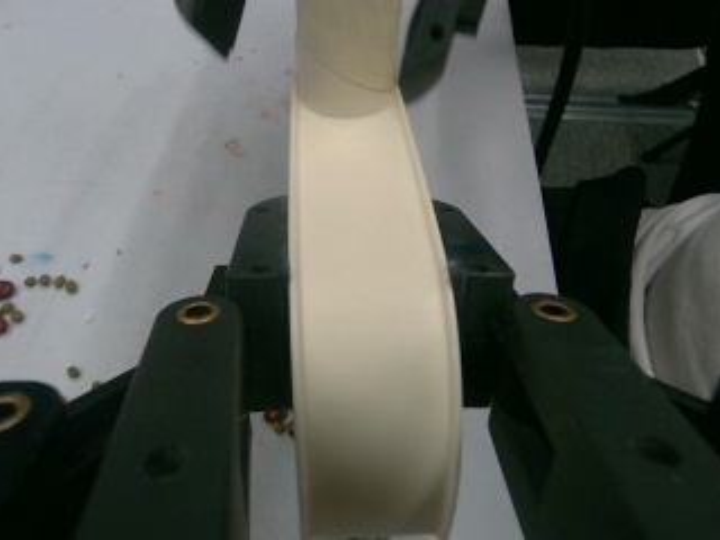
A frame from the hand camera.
Hey, which is nearer the camera, the surface at 601,106 or the surface at 478,174? Answer: The surface at 478,174 is nearer.
Which is closer: the surface at 361,331, the surface at 77,187? Answer: The nearer one is the surface at 361,331.
Does the surface at 358,439 or the surface at 244,201 sit farther from the camera? Answer: The surface at 244,201 is more distant.
Distance between the surface at 601,106 and the surface at 361,331 please Answer: They're about 155.3 centimetres apart.
Please tell me the depth of the surface at 300,187 as seen from the camera. Answer: Approximately 9.4 centimetres.
distance the surface at 300,187 and the surface at 77,187 Answer: Just about 19.4 centimetres.
